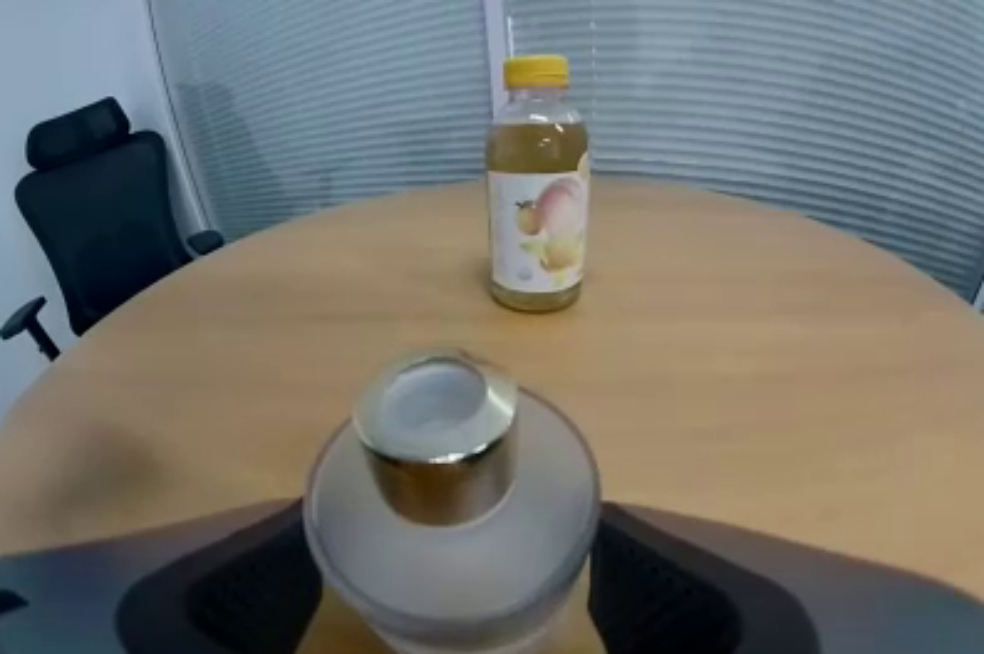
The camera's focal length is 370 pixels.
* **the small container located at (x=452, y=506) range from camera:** 6.1 centimetres
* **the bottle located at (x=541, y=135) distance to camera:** 20.5 centimetres
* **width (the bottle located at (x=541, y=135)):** 6.3 centimetres
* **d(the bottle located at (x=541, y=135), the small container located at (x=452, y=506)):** 20.9 centimetres
